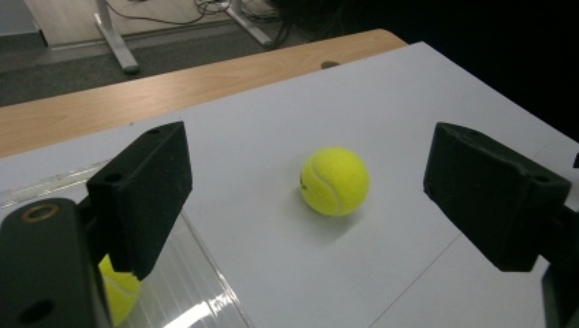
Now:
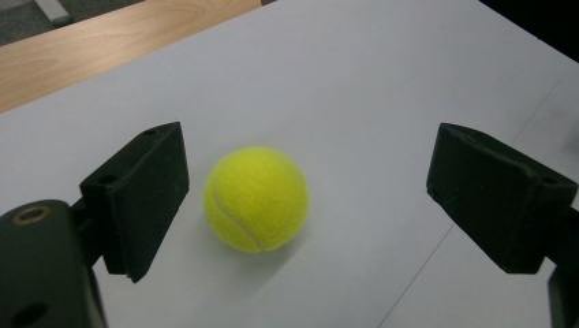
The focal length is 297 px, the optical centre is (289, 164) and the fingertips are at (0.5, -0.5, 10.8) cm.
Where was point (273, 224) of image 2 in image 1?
[351, 190]
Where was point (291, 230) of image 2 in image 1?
[360, 198]
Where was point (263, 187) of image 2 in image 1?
[347, 166]
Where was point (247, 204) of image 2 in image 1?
[337, 174]
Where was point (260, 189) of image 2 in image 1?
[345, 166]
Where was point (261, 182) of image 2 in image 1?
[346, 162]
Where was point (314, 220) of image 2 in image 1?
[366, 208]
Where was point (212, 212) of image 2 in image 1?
[311, 179]
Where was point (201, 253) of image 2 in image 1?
[290, 215]
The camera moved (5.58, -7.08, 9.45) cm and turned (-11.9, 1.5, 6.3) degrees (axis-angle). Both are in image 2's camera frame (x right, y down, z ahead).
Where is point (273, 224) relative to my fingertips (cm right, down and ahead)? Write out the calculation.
Match in image 1: (351, 190)
Lens distortion: small
Corrected for the turn = (351, 190) rotated by (11.9, -1.5, -6.3) degrees = (342, 122)
Shift in y = 122 − 224 = -102 px
Pixels from centre = 122 − 164 = -42 px
Depth = (focal length × move down − pixels from centre × move ahead) / shift = (297 × (-7.08) − (-42) × 9.45) / (-102) = (-2102.76 − (-396.9)) / (-102) = -1705.86 / (-102) = 16.7 cm
Right of the camera = (x − centre x) × depth / focal length = (273 − 289) × 16.7 / 297 = -0.9 cm
Down from the camera = (y − centre y) × depth / focal length = (224 − 164) × 16.7 / 297 = 3.4 cm
From the fingertips = (right, down, depth) − fingertips = (-0.9, 3.4, 16.7) − (0.5, -0.5, 10.8) = (-1.4, 3.9, 5.9) cm
Between the fingers? no
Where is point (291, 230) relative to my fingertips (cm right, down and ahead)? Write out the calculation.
Match in image 1: (360, 198)
Lens distortion: small
Corrected for the turn = (360, 198) rotated by (11.9, -1.5, -6.3) degrees = (352, 129)
Shift in y = 129 − 230 = -101 px
Pixels from centre = 129 − 164 = -35 px
Depth = (focal length × move down − pixels from centre × move ahead) / shift = (297 × (-7.08) − (-35) × 9.45) / (-101) = (-2102.76 − (-330.75)) / (-101) = -1772.01 / (-101) = 17.5 cm
Right of the camera = (x − centre x) × depth / focal length = (291 − 289) × 17.5 / 297 = 0.1 cm
Down from the camera = (y − centre y) × depth / focal length = (230 − 164) × 17.5 / 297 = 3.9 cm
From the fingertips = (right, down, depth) − fingertips = (0.1, 3.9, 17.5) − (0.5, -0.5, 10.8) = (-0.4, 4.4, 6.7) cm
Between the fingers? no
